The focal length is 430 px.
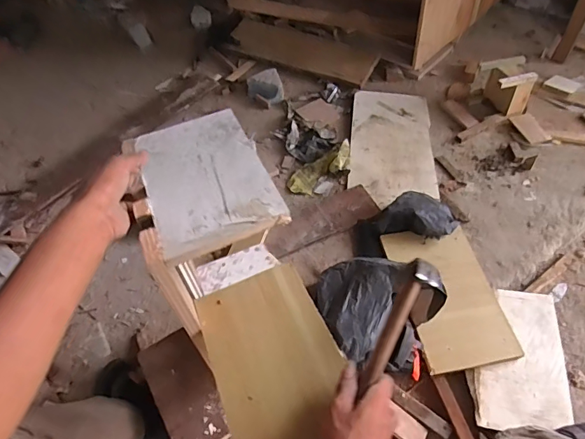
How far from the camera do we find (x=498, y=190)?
1.26 m

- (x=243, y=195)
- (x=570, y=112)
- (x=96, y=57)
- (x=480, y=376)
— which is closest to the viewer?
(x=243, y=195)

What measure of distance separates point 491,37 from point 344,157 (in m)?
1.02

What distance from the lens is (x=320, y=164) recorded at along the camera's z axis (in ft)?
4.50

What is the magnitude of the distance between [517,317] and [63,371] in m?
1.10

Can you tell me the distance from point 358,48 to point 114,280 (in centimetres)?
125.4

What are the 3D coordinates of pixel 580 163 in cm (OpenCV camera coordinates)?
(89.2, -17.3, 131.3)

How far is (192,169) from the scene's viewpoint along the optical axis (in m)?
0.56

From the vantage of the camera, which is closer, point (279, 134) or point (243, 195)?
point (243, 195)

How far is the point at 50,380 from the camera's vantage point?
3.361 feet

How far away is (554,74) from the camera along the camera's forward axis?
155.0 centimetres

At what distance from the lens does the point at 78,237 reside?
41.0 cm

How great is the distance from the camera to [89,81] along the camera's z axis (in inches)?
69.72

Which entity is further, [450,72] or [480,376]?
[450,72]

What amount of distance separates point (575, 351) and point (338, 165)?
778 mm

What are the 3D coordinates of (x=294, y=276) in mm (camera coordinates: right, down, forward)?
(3, 82, 612)

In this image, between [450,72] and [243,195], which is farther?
[450,72]

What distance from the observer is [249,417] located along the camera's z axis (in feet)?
1.63

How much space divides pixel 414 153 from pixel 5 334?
1.25 meters

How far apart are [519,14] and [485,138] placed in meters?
0.75

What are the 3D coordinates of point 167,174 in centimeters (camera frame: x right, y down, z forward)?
(-16.3, -5.9, 55.9)

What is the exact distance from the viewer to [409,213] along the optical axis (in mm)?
1130

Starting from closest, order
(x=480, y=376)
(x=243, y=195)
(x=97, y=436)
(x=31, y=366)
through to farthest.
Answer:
(x=31, y=366) → (x=243, y=195) → (x=97, y=436) → (x=480, y=376)
